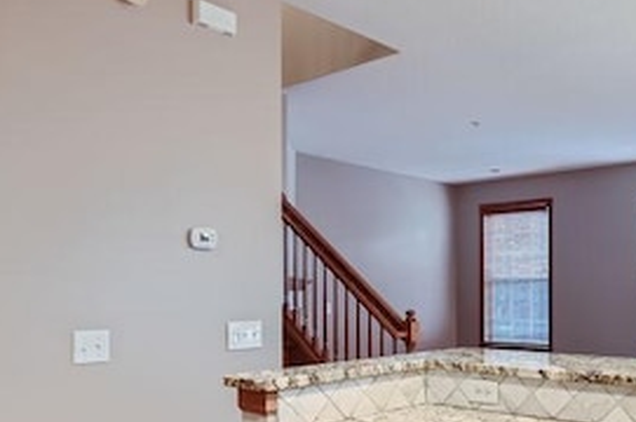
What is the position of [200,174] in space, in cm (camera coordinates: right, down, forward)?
(-45, -13, 309)

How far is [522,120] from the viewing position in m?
5.43

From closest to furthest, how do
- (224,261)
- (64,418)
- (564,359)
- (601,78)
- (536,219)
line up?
(564,359)
(64,418)
(224,261)
(601,78)
(536,219)

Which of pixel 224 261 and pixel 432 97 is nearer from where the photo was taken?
pixel 224 261

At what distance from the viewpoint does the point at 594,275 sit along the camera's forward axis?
7102mm

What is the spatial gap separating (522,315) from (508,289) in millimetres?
352

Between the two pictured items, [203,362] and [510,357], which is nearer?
[510,357]

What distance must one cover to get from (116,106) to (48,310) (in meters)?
0.78

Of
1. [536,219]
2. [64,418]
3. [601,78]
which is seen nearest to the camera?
[64,418]

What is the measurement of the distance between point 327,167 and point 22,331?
4725 millimetres

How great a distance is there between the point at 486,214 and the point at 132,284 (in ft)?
19.6

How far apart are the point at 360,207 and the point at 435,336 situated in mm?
1854

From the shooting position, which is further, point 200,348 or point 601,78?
point 601,78

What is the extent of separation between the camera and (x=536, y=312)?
25.1 ft

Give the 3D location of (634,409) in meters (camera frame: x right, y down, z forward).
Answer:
(0.87, 0.55, 1.76)

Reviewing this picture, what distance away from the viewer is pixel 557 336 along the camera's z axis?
7.36 meters

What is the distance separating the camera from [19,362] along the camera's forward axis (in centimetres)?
257

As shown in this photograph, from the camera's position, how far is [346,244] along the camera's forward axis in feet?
23.5

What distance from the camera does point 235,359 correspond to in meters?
3.11

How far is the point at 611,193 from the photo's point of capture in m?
7.06

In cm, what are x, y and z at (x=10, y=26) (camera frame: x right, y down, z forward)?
(-96, -57, 270)

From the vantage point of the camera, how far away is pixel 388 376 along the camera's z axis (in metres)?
2.18

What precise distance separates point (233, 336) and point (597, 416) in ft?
5.60
